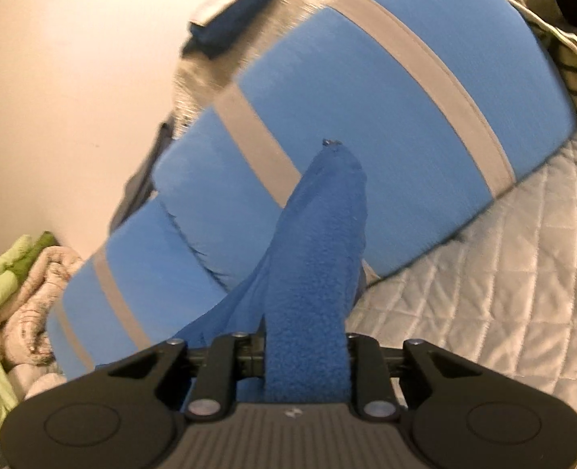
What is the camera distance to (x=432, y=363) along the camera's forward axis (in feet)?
0.227

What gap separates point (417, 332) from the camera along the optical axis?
0.948ft

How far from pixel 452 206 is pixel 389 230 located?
0.083m

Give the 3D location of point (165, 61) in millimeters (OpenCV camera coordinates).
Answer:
(-294, -420, 589)

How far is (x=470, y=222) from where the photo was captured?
12.46 inches

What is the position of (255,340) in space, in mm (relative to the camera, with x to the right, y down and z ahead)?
(-11, 34, 93)

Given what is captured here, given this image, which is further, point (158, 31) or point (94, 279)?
point (158, 31)

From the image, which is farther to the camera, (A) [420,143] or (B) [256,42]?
(B) [256,42]

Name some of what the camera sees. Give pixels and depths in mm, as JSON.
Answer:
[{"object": "quilted bed cover", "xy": [494, 299], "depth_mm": 231}, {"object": "pale wall", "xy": [71, 77], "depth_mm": 600}]

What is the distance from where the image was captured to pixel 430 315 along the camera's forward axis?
0.290 m

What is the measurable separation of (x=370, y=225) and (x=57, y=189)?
97.1cm

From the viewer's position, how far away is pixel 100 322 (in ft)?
1.568

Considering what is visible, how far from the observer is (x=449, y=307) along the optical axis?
0.275 meters

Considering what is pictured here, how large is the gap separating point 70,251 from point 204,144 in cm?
82.1

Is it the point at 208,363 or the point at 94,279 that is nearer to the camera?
the point at 208,363

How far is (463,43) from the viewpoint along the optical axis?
24.8 centimetres

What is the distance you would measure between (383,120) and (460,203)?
0.429ft

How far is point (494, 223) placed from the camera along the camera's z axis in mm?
275
